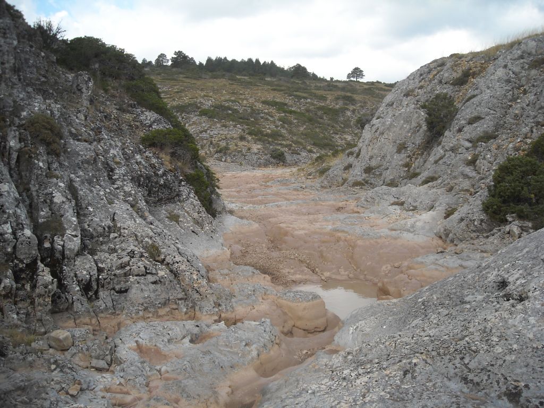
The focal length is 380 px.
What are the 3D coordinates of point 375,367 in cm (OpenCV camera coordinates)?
(170, 269, 624)

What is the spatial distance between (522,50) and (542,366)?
23247mm

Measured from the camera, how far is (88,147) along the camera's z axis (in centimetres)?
1169

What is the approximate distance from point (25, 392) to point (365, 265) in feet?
37.2

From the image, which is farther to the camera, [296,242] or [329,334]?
[296,242]

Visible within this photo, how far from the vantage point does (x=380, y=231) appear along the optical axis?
1605 cm

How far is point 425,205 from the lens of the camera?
58.5ft

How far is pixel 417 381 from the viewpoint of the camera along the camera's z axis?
5.60 metres

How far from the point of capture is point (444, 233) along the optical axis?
14.8 metres

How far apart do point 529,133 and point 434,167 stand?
479cm

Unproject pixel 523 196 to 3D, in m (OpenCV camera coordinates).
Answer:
(8.71, -0.27, 13.18)

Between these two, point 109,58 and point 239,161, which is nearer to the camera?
point 109,58

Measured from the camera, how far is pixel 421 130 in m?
25.2

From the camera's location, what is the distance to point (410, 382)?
563 centimetres

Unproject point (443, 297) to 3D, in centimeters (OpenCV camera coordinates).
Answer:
(356, 193, 787)

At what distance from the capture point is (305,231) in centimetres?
1689

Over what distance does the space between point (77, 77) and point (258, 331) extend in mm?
11775

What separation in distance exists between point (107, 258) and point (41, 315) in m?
2.07

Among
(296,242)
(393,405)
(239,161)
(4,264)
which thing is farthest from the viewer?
(239,161)

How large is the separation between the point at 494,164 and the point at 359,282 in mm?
9118

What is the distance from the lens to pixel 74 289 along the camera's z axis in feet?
27.0

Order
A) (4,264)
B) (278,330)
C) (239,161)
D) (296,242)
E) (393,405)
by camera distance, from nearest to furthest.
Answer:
(393,405)
(4,264)
(278,330)
(296,242)
(239,161)

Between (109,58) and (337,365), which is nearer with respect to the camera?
(337,365)
